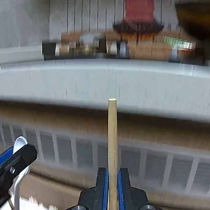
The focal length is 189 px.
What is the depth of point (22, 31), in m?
0.669
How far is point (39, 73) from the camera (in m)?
0.241
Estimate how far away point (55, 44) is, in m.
0.486
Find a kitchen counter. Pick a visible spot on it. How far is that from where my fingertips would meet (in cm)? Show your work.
Where the fingertips would meet: at (114, 176), depth ≈ 12.9 cm
Kitchen counter: at (144, 81), depth ≈ 20.0 cm
Forward = object depth − fingertip depth = 20.0 − 12.9 = 7.1 cm
Right of the fingertips ≈ 3.3 cm
Down from the fingertips ≈ -8.3 cm
Straight-line distance = √(forward² + right² + down²) = √(7.1² + 3.3² + (-8.3)²) = 11.4 cm
